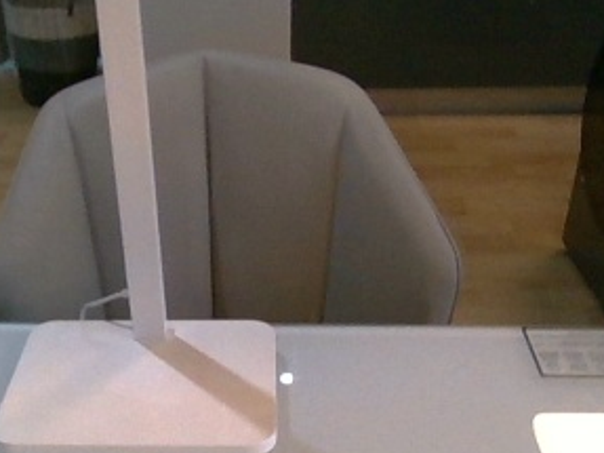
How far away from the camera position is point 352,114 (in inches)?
36.40

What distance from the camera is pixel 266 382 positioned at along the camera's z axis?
0.68 metres

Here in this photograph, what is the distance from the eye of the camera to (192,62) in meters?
0.94

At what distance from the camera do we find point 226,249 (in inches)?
37.49

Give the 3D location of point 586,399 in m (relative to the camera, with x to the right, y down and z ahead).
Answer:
(0.234, 0.144, 0.706)

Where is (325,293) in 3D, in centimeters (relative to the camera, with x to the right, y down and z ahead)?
(2.5, 7.7, 94.8)

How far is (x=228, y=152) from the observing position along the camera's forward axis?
0.94m

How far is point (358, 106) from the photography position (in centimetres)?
93.1

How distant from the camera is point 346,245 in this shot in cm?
92.6

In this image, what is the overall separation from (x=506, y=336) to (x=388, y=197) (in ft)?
0.64

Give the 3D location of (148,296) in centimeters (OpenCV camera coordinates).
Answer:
(-12.8, 5.8, 68.9)

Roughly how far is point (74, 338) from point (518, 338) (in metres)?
0.41

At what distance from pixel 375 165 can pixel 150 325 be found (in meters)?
0.32

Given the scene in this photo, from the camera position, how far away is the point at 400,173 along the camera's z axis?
905 mm

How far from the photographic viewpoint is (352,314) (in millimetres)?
929

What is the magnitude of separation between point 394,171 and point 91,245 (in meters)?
0.33

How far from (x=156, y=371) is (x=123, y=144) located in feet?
0.63
